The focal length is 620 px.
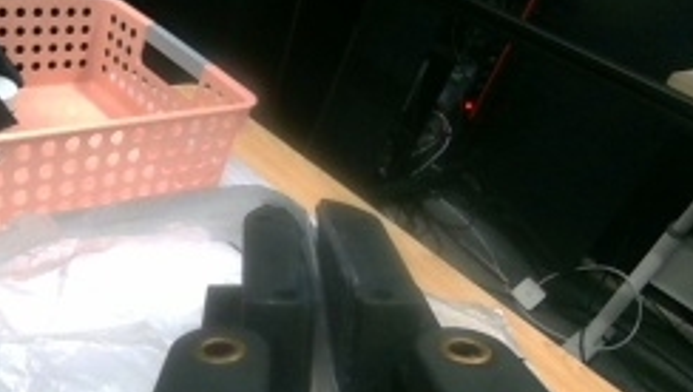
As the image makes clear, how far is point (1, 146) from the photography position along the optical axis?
30.4 cm

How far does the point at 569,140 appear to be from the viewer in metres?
1.823

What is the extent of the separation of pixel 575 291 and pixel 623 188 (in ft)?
1.020

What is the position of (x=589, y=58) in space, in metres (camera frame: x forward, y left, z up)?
(1.047, -0.375, 0.214)

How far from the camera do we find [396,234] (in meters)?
0.562

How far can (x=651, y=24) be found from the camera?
1764mm

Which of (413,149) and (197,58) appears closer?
(197,58)

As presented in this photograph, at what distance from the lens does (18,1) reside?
1.540 feet

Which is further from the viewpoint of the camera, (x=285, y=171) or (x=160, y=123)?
(x=285, y=171)

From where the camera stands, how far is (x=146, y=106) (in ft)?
1.693

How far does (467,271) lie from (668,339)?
1.966 feet

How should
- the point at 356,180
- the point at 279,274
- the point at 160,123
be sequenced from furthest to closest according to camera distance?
1. the point at 356,180
2. the point at 160,123
3. the point at 279,274

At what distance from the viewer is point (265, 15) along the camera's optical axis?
1482 mm

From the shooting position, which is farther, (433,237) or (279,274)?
(433,237)

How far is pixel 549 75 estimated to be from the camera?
1.888 meters

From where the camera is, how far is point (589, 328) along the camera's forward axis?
1.642 m

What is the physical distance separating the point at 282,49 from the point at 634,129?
889 millimetres

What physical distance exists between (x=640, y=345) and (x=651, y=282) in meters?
0.262

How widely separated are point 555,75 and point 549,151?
21.5cm

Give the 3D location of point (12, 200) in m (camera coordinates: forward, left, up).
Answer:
(0.330, 0.190, -0.002)

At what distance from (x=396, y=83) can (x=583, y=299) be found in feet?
2.577

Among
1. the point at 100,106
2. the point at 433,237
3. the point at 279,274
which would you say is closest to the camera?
the point at 279,274

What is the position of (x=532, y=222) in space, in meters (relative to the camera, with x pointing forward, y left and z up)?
(1.923, -0.541, -0.083)
